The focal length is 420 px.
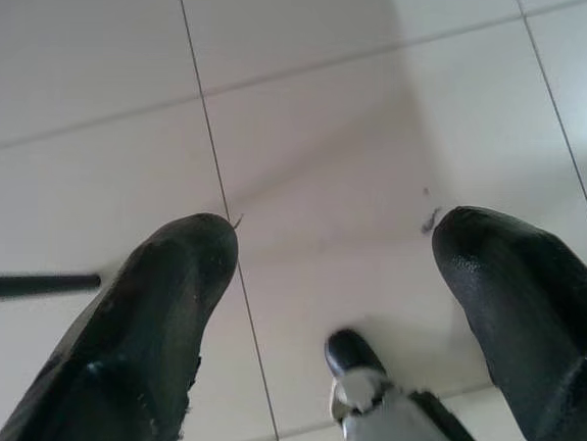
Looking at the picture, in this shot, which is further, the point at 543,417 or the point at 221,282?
the point at 221,282

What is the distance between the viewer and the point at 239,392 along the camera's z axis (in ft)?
2.16

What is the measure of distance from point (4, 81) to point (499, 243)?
1.04 meters

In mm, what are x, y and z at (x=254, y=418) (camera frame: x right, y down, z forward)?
(-60, 308, 652)

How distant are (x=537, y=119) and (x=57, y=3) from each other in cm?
96.2

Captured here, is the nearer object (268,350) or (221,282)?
(221,282)

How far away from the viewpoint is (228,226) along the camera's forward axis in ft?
0.33

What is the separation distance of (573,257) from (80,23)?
1.00 meters

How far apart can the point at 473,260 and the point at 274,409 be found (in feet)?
2.10

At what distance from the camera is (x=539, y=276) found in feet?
0.22

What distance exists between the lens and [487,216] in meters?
0.09

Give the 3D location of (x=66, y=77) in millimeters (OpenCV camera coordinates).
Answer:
(-454, -288, 828)

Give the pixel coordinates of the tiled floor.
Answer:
(309, 121)

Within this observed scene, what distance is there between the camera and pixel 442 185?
678 millimetres

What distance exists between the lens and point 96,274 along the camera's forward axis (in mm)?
710

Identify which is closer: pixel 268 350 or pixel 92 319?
pixel 92 319

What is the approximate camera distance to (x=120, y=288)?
0.07 meters

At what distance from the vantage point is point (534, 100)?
68.2 centimetres
